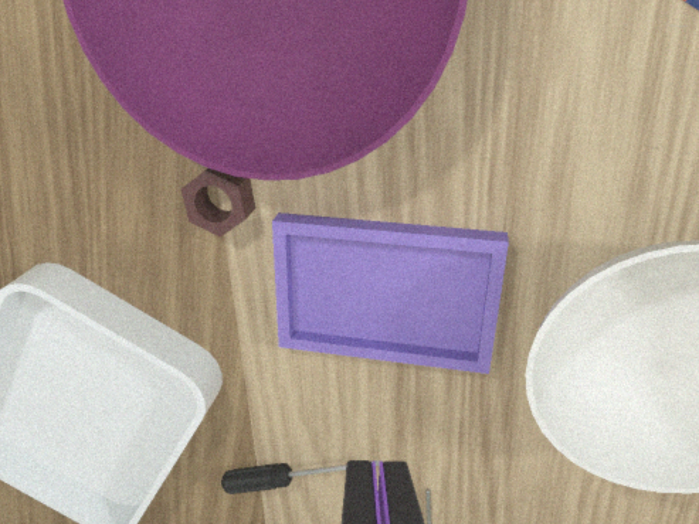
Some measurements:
The screwdriver at [268, 476] nearer to the lens than the nut at [211, 213]? Answer: No.
Which is nearer to us in this shot, the spot at [240, 337] or the spot at [245, 97]? Answer: The spot at [245, 97].
I'm checking: the bowl at [630, 370] further than 60 centimeters from the camera? Answer: No.
How far off is the nut at [211, 213] from the screwdriver at [268, 476] in cm? Answer: 18.6 centimeters.
Estimate the camera's range to the tray at [389, 289]. Answer in cm. Answer: 32.5 centimeters.
What is the depth value of the spot at [547, 494] in cm? Answer: 37.3 centimeters.
Camera-to-spot at [166, 21] range in cm? Answer: 27.4 centimeters.
How far off is the spot at [664, 85] from whoever took this picture in cm? Answer: 25.6 centimeters.
